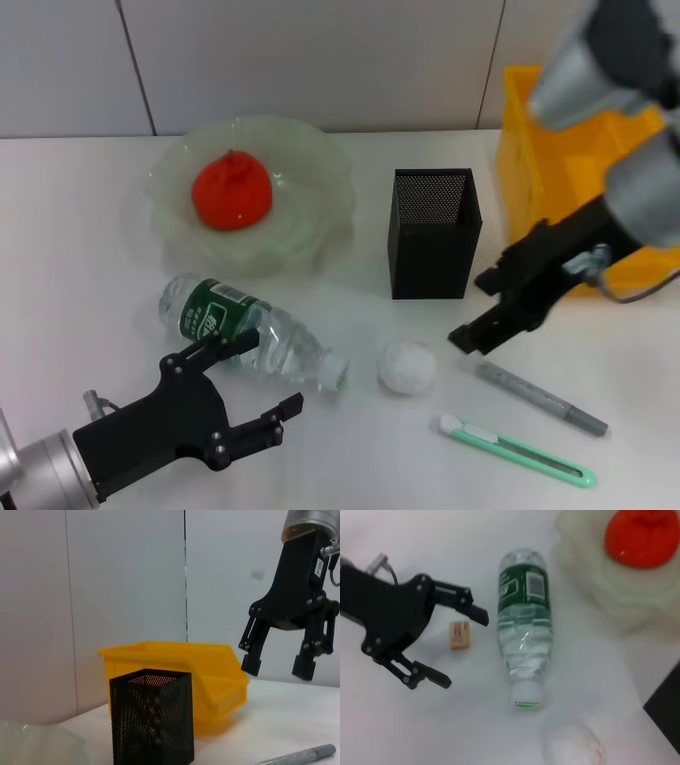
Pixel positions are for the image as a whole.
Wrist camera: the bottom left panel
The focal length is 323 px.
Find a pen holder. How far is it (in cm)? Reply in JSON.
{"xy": [151, 719], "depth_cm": 34.6}
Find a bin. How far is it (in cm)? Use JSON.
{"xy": [213, 668], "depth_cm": 57.7}
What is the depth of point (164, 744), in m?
0.345
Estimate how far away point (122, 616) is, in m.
0.691
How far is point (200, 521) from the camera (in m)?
0.858
